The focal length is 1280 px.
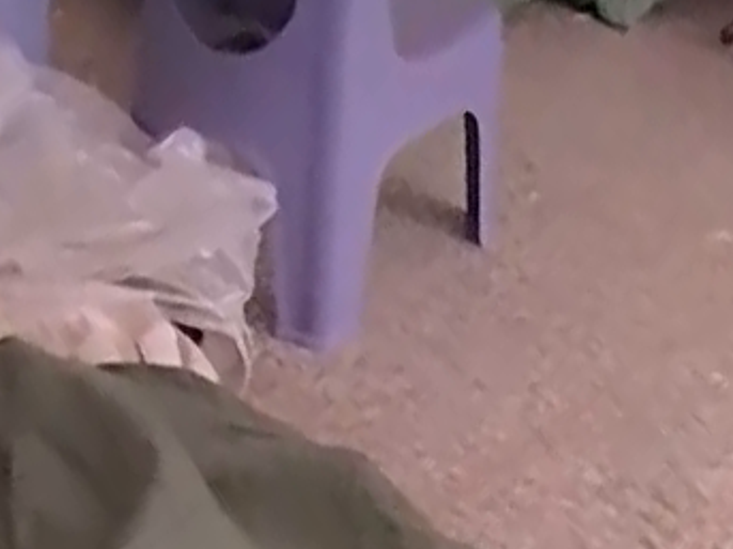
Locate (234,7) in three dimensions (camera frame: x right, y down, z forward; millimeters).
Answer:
(-158, -319, 1532)

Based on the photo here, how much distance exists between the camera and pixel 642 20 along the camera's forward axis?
7.042 feet

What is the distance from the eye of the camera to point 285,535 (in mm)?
867

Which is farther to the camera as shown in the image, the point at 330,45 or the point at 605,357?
the point at 605,357

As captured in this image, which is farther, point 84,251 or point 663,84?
point 663,84

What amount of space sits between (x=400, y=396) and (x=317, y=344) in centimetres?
10.9

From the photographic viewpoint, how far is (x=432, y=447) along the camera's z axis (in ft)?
4.318

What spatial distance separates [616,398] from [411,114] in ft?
1.284

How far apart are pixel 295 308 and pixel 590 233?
0.475m

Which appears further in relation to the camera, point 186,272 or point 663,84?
point 663,84

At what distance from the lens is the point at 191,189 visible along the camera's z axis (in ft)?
4.086

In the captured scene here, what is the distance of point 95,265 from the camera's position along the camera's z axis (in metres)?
1.220

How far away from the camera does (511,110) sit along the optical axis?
6.076 ft

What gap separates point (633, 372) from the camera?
1437 mm

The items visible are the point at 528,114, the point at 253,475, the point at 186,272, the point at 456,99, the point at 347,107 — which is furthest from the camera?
the point at 528,114

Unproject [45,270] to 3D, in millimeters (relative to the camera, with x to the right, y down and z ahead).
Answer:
(-311, -4, 1245)

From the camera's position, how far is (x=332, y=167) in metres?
1.386

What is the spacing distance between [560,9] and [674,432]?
0.970 meters

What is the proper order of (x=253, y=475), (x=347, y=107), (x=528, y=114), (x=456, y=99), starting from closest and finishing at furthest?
(x=253, y=475)
(x=347, y=107)
(x=456, y=99)
(x=528, y=114)

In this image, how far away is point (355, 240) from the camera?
1.447 meters

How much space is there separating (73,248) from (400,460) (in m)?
0.388

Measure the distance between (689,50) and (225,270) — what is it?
1167mm

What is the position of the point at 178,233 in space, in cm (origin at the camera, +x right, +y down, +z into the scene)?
(-18.1, -3.9, 123.5)
